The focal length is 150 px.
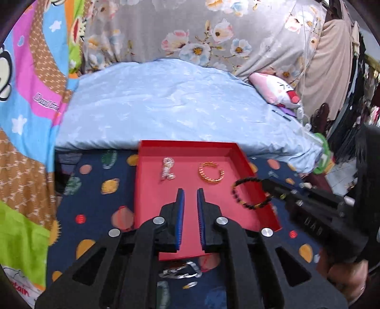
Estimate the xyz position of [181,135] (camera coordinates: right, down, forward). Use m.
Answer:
(-0.022, -0.046, 0.364)

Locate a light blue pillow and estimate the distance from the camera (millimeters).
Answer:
(177, 102), 501 millimeters

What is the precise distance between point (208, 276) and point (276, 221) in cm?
15.4

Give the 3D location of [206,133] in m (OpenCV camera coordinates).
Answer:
(0.044, -0.058, 0.396)

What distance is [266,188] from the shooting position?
159 mm

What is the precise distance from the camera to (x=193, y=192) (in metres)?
0.29

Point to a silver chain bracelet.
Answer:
[183,273]

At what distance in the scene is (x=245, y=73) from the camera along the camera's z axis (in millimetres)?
964

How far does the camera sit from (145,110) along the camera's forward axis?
1.371 ft

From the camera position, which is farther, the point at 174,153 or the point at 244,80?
the point at 244,80

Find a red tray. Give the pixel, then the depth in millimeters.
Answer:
(187, 143), 336 millimeters

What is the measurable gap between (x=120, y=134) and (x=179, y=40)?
84.5 cm

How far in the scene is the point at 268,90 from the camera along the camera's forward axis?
82.7cm

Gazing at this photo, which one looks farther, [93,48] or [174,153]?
[93,48]

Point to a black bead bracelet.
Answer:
[251,207]

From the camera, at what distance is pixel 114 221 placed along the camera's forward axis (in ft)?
0.70

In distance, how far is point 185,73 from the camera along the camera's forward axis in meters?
0.82

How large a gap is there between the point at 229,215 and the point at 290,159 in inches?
15.84

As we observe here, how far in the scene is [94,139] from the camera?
0.964 ft

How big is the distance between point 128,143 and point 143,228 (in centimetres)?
28.8

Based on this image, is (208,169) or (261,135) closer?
(208,169)

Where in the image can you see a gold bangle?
[211,173]
